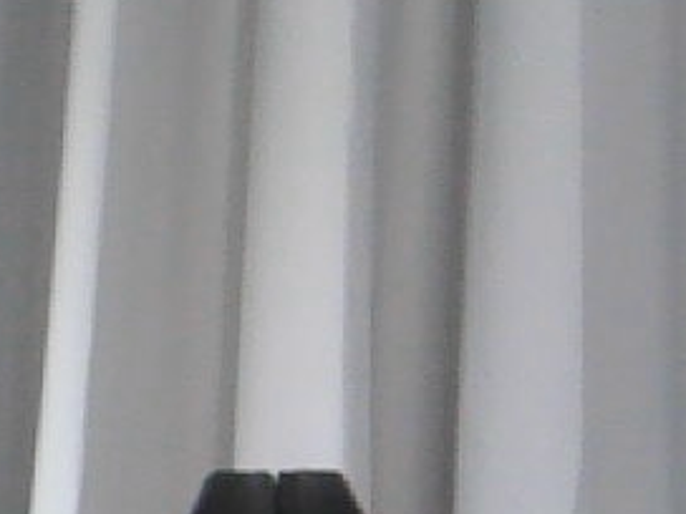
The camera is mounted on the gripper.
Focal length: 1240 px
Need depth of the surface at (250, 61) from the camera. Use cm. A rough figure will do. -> 86cm
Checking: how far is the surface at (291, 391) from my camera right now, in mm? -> 806mm
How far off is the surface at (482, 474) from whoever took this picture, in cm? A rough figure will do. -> 77cm
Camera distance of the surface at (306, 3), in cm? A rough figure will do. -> 82cm
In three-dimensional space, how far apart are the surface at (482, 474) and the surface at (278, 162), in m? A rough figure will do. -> 0.24m
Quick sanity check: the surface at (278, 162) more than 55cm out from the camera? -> yes
